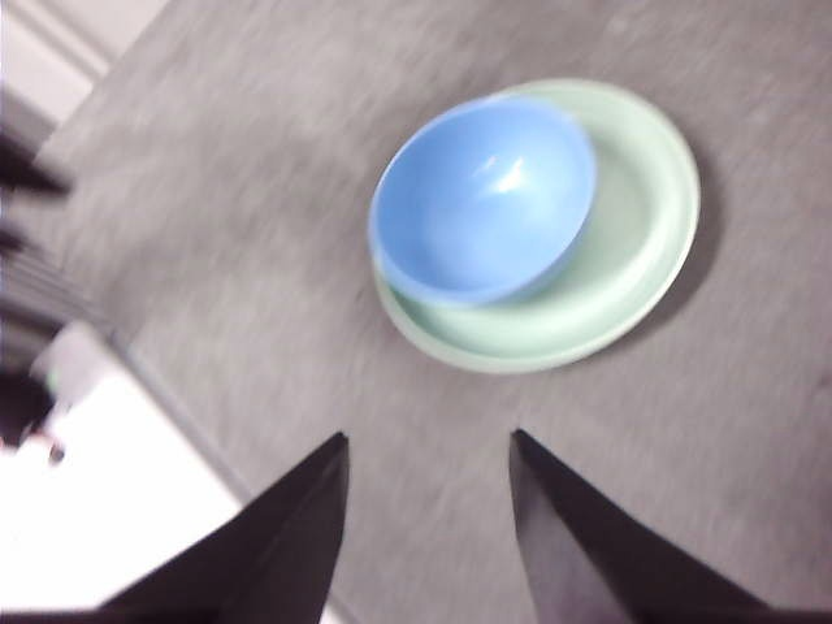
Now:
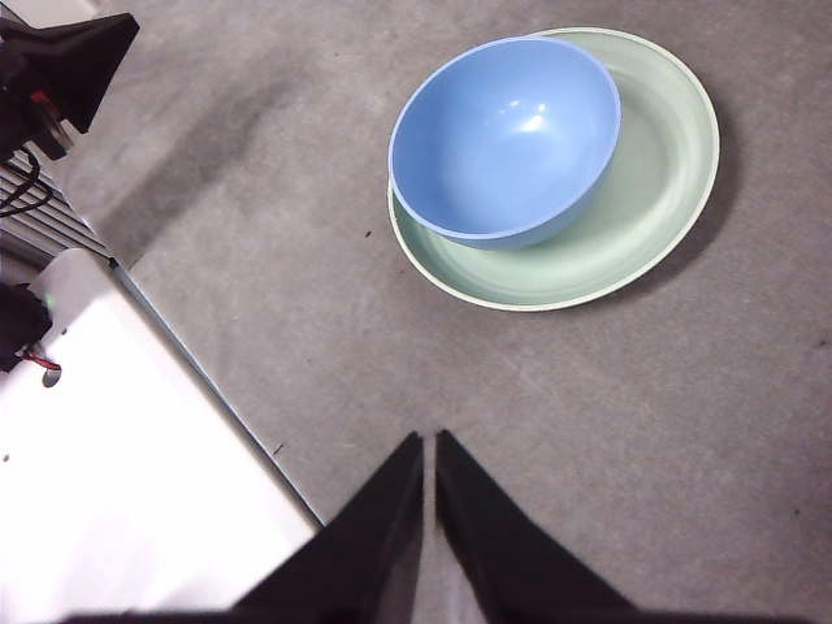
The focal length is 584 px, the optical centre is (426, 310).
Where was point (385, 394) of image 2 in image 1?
[386, 459]
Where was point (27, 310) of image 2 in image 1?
[30, 394]
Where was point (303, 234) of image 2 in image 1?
[296, 299]
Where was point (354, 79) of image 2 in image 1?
[338, 144]
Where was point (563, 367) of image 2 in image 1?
[563, 421]
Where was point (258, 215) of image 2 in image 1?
[251, 282]
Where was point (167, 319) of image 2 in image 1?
[165, 393]
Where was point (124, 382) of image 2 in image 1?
[124, 461]
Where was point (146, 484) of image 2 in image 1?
[150, 566]
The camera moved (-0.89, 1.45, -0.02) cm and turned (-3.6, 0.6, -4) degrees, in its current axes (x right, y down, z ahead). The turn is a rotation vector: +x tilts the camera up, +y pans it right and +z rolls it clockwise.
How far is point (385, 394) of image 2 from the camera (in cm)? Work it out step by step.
In image 1: (386, 459)
Lens distortion: small
Corrected for the turn = (386, 459) rotated by (3.6, -0.6, 4) degrees = (372, 417)
Parallax in y = 417 - 394 = 23 px
Pixels from centre = 417 - 310 = 107 px
Depth = (focal length * move down - pixels from centre * move ahead) / parallax = (584 * 1.45 - 107 * (-0.02)) / 23 = (846.8 - (-2.14)) / 23 = 848.94 / 23 = 36.9 cm
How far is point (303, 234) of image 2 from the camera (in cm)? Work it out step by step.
In image 1: (296, 299)
Lens distortion: small
Corrected for the turn = (296, 299) rotated by (3.6, -0.6, 4) degrees = (291, 253)
Parallax in y = 253 - 234 = 19 px
Pixels from centre = 253 - 310 = -57 px
Depth = (focal length * move down - pixels from centre * move ahead) / parallax = (584 * 1.45 - (-57) * (-0.02)) / 19 = (846.8 - 1.14) / 19 = 845.66 / 19 = 44.5 cm
